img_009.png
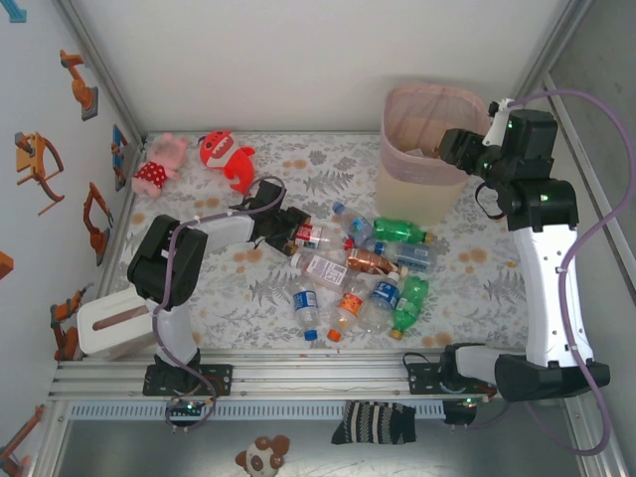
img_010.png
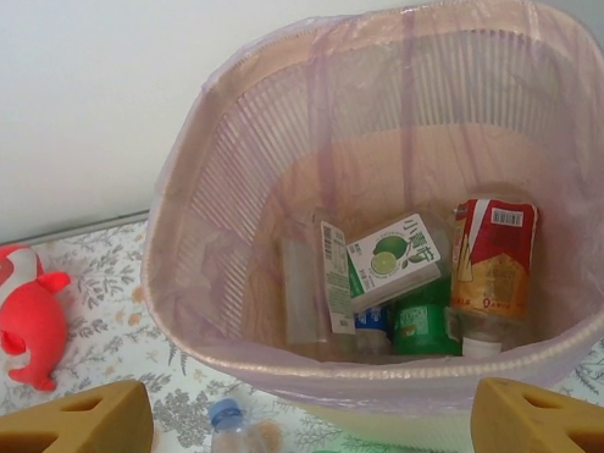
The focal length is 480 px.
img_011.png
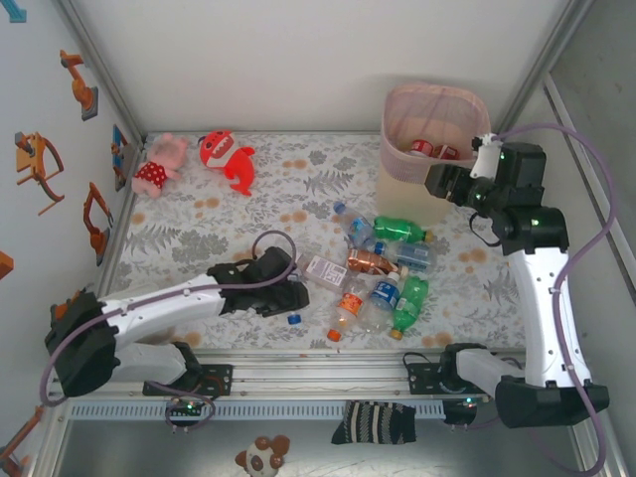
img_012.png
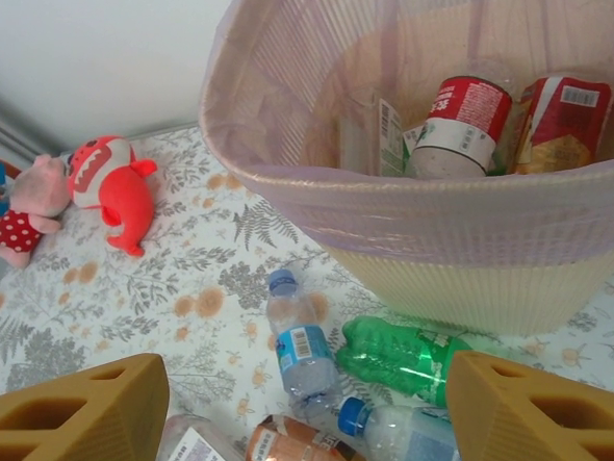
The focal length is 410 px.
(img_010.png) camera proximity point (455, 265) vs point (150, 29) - Point (455, 265).
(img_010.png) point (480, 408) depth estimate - 3.5 inches.
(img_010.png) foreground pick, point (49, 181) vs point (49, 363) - Point (49, 363).
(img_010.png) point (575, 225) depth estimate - 11.3 inches.
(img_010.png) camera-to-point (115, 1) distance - 20.2 inches.
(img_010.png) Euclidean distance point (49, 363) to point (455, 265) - 21.0 inches.
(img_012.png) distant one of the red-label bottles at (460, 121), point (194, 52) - Point (194, 52).
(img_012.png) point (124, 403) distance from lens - 2.9 inches.
